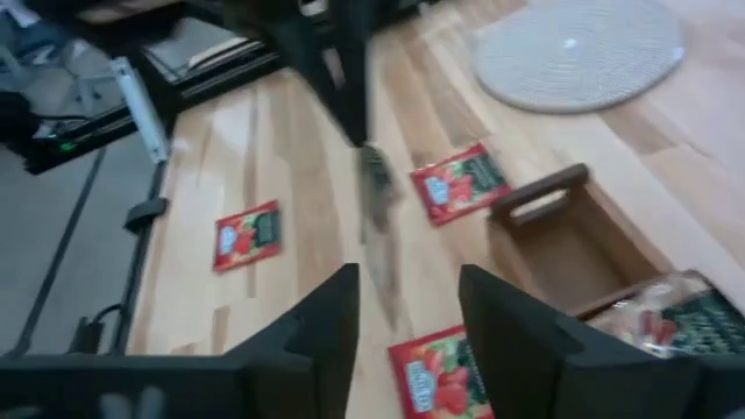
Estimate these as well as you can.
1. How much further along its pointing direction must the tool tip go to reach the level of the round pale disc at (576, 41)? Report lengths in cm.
34.2
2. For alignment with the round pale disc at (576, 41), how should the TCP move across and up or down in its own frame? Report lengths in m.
right by 0.204 / up by 0.086
